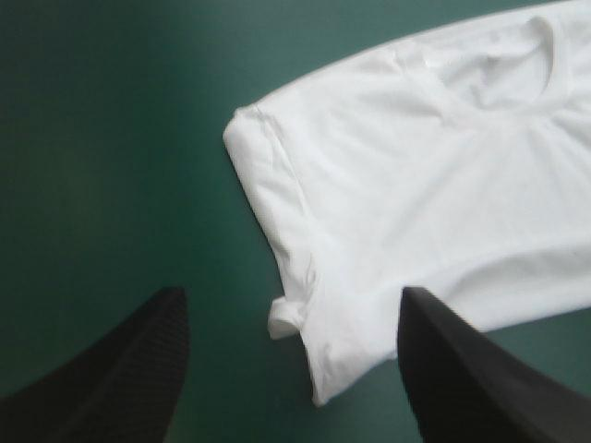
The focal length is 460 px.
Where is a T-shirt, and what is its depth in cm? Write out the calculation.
Location: (416, 185)
Opposite edges: (385, 44), (490, 330)
Span in the image = sqrt((490 - 385)**2 + (330 - 44)**2) = 305 px
True span ~ 30.0 cm
Distance from the camera = focal length * true span / span in the image = 460 * 30.0 / 305 = 45.2 cm
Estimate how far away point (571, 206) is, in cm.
40.7
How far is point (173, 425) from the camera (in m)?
0.348
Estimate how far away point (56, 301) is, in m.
0.386
